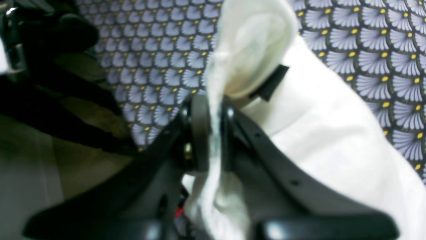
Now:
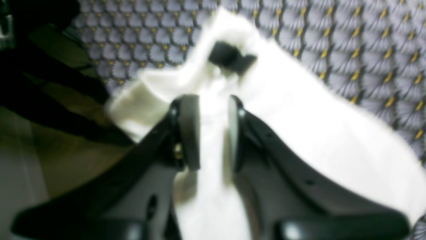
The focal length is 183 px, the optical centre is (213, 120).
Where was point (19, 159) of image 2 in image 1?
[39, 169]
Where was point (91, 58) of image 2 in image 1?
[109, 82]
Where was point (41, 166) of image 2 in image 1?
[59, 176]
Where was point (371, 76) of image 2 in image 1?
[401, 104]
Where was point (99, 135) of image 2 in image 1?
[114, 147]
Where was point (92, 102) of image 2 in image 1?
[110, 114]
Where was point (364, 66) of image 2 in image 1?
[394, 93]
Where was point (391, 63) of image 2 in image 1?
[423, 90]
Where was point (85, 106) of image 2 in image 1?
[102, 118]
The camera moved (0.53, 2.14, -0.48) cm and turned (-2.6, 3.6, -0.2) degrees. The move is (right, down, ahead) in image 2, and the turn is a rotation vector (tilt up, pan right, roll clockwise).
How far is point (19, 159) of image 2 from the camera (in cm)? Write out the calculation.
In image 1: (39, 169)
Lens distortion: small
With the camera's turn undone = (39, 169) rotated by (2.6, -3.6, 0.2) degrees = (18, 162)
Parallax in y = 162 - 159 = 3 px, too small to triangulate
Depth ≈ 116.9 cm
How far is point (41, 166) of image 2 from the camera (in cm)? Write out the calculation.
In image 1: (59, 176)
Lens distortion: small
With the camera's turn undone = (59, 176) rotated by (2.6, -3.6, 0.2) degrees = (40, 169)
Parallax in y = 169 - 166 = 3 px, too small to triangulate
Depth ≈ 123.1 cm
